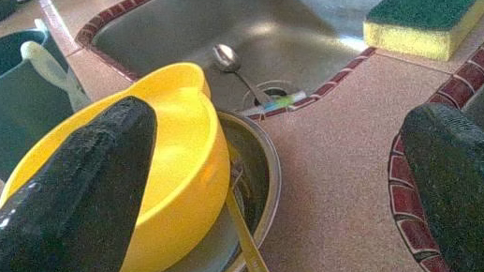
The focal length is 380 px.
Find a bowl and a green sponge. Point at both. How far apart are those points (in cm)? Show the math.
Bowl: pixel (188, 176), depth ~ 15.1 cm
Green sponge: pixel (432, 10), depth ~ 27.5 cm
Gap in the image plane ~ 18.4 cm
Depth gap = 27.5 - 15.1 = 12.4 cm
Total distance = sqrt(gap in the image plane**2 + depth gap**2) = sqrt(18.4**2 + 12.4**2) = 22.2 cm
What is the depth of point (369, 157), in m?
0.215
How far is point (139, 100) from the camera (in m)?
0.097
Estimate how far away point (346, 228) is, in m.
0.184
